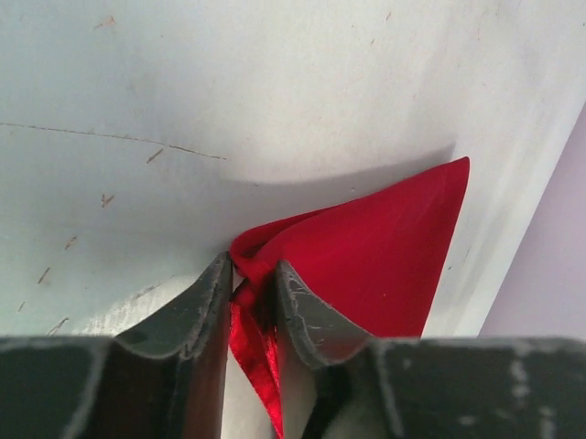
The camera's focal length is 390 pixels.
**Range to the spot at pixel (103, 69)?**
Around 96mm.

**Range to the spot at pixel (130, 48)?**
Around 99mm.

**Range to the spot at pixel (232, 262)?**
Around 146mm.

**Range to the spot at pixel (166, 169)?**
Around 121mm.

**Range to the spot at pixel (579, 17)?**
Around 445mm.

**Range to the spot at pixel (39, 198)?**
Around 95mm.

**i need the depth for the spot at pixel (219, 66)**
I'd say 122mm.

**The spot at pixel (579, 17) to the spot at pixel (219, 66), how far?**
Close to 488mm.

